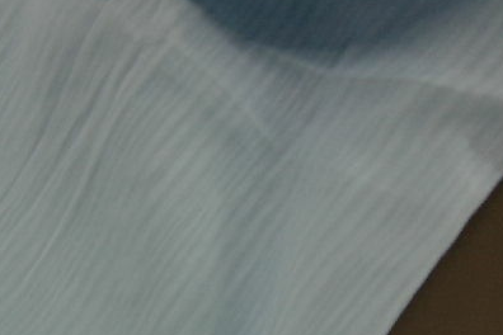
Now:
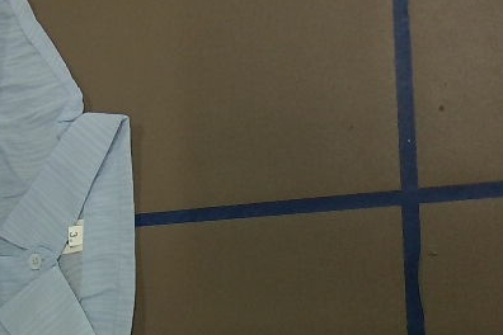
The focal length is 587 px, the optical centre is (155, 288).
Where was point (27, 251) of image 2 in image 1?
out of view
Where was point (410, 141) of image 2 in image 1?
out of view
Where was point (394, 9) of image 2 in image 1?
out of view
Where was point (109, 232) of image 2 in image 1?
out of view
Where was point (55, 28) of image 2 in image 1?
out of view
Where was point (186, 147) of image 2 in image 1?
out of view
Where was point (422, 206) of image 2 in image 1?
out of view
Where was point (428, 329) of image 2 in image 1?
out of view
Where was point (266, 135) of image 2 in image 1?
out of view
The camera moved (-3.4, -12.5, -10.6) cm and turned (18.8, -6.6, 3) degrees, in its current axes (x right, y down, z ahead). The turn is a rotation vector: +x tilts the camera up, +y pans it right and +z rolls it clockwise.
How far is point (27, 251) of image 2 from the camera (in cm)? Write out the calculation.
Same point in image 1: out of view, so can't triangulate
Depth by eye ≈ 45.0 cm
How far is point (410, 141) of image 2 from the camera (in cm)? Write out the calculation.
Same point in image 1: out of view, so can't triangulate
Depth by eye ≈ 37.3 cm
